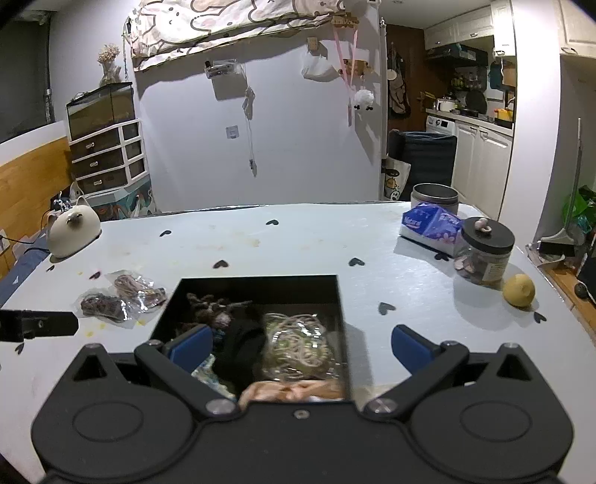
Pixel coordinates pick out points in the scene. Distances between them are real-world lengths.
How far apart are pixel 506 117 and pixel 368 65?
4.155 ft

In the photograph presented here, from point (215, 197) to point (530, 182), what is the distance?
1.855 m

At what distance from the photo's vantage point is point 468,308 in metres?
0.344

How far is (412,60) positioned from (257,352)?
11.502 feet

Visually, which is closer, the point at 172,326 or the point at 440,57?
the point at 172,326

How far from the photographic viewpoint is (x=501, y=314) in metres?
0.323

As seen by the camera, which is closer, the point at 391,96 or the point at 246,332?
the point at 246,332

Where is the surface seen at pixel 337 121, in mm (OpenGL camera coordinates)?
(144, 591, -1090)

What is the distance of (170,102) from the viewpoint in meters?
1.021

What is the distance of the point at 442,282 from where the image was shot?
0.398 m

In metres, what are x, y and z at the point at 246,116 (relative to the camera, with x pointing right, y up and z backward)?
(-0.252, 0.622, -1.084)

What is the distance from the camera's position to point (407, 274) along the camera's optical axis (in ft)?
1.391

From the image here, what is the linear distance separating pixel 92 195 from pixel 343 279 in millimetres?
1198

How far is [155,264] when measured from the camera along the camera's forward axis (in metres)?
0.485

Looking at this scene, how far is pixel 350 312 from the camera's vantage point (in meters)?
0.363

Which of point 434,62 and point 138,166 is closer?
point 138,166

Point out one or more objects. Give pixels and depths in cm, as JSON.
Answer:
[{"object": "box", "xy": [257, 285], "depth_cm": 33.1}, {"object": "table", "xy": [298, 242], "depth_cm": 52.3}]

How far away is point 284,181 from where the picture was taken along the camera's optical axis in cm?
124.5
